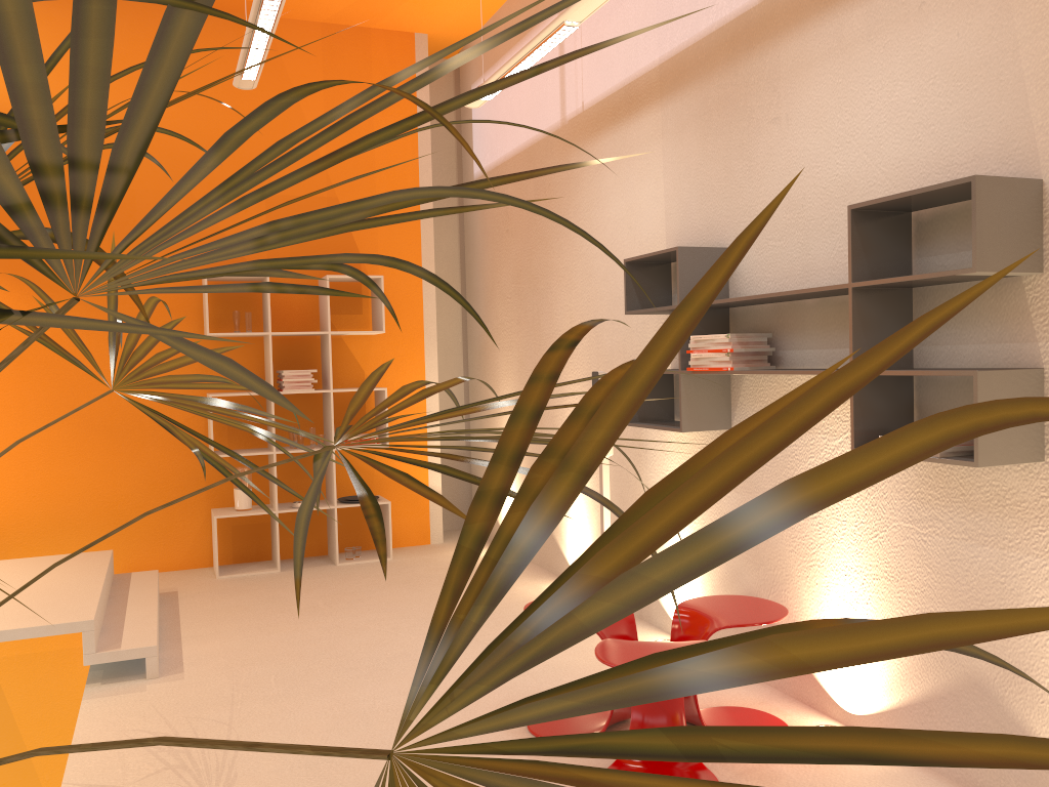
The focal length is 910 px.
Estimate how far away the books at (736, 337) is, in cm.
368.4
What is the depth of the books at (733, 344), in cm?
369.0
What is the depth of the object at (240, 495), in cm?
617.7
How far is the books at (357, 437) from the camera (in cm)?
639.5
